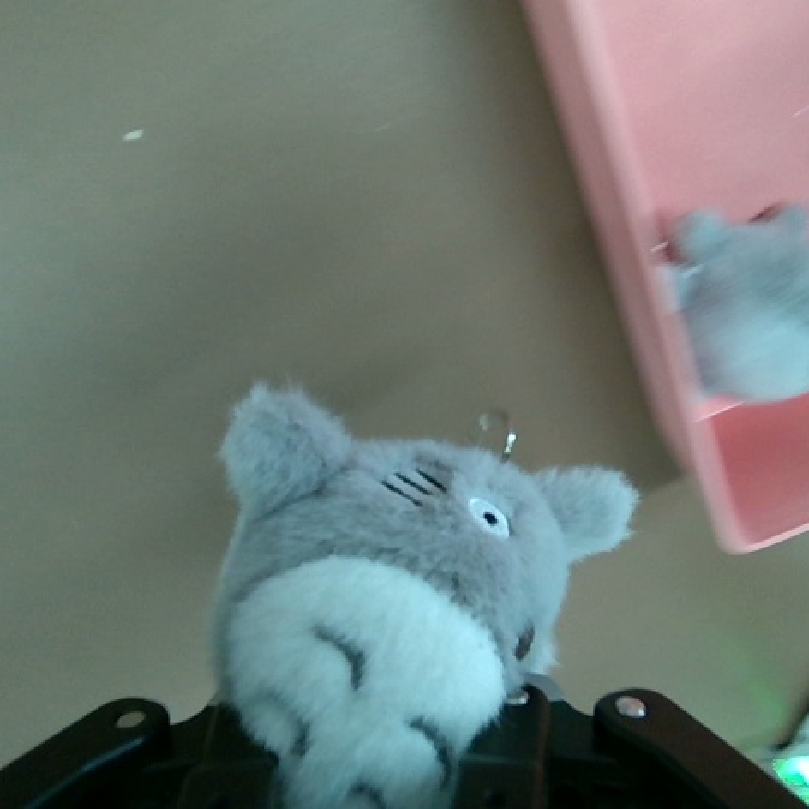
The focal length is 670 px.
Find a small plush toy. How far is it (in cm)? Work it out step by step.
Location: (773, 336)
Opposite edges: (797, 206), (797, 395)
Size in pixels = 395 - 206 = 189 px
Physical size ≈ 8.8 cm
Depth = focal length · physical size / size in pixels = 670 · 8.8 / 189 = 31.2 cm
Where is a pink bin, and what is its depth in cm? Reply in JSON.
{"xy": [736, 98], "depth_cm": 31.9}
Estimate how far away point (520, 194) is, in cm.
32.9
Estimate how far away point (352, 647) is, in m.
0.096
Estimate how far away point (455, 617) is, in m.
0.102
